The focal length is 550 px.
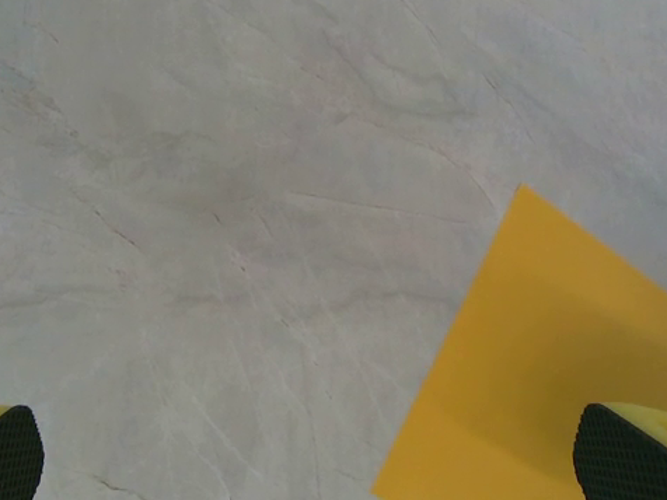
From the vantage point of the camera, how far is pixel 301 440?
253 millimetres

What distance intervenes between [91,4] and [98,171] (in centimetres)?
8.9

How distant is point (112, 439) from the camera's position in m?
0.23

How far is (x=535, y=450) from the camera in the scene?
0.956 ft

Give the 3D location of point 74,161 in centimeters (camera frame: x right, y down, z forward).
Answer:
(-11.9, -4.1, 24.5)

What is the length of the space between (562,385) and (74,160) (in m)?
0.28

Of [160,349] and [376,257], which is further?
[376,257]

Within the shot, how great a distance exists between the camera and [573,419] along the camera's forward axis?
30.3cm

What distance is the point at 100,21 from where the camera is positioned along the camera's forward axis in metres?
0.26

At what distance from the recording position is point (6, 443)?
8.3 centimetres

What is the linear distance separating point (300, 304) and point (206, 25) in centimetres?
15.4

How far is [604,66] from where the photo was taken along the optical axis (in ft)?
1.22

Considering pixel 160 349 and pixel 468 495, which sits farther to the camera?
pixel 468 495

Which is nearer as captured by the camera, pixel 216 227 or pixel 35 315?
pixel 35 315

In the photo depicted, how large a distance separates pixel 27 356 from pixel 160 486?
0.08 meters

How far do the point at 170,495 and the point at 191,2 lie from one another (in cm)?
24.0

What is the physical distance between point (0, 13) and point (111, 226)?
0.12 metres

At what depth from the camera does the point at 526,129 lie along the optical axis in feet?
1.10

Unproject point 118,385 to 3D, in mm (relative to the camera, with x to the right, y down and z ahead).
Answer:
(-92, 58, 232)

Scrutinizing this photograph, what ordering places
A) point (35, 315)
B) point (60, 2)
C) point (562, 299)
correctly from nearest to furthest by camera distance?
1. point (35, 315)
2. point (60, 2)
3. point (562, 299)

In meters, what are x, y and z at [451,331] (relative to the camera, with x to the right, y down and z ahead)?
(0.061, 0.042, 0.291)

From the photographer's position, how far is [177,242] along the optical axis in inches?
9.97

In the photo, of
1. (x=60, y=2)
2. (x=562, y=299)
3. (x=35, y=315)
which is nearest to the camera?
(x=35, y=315)
